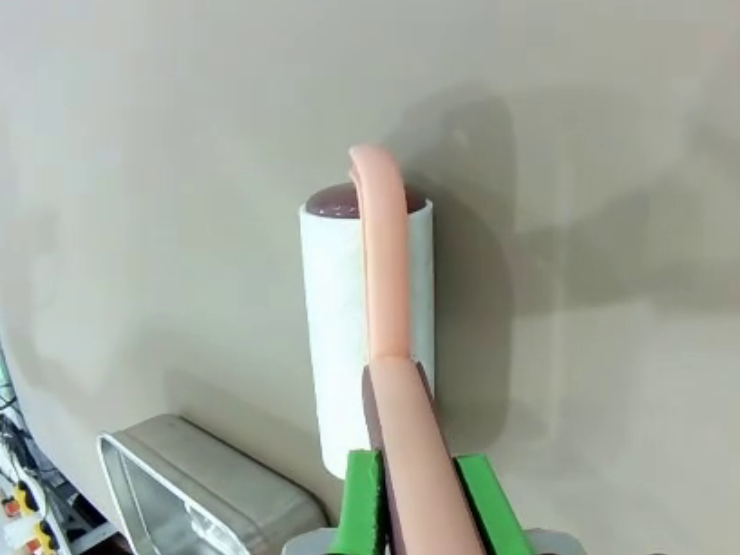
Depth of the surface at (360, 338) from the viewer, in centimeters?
About 20.7 cm
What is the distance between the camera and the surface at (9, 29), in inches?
About 19.8 in
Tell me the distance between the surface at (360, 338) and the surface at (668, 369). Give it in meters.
About 0.098 m
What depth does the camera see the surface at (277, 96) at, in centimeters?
About 27.6 cm
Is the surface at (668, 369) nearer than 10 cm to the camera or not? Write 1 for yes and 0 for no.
0
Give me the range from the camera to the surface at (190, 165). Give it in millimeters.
About 338 mm
